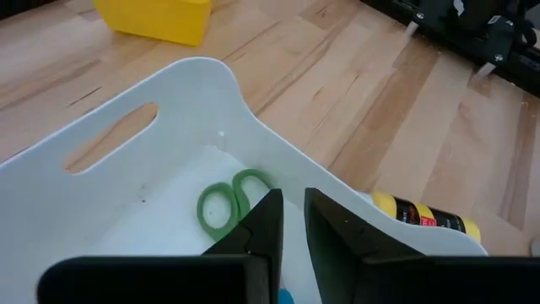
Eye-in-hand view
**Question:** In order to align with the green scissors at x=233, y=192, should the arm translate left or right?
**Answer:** Left

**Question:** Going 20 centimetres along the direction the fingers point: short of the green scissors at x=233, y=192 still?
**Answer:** No

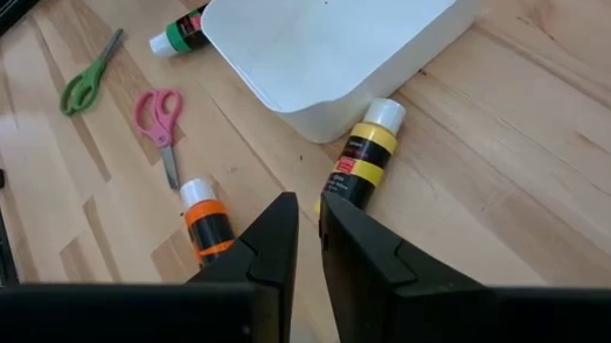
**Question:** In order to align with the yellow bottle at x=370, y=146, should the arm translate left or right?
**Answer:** Right

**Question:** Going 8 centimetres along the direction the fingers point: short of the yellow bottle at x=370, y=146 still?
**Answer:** Yes

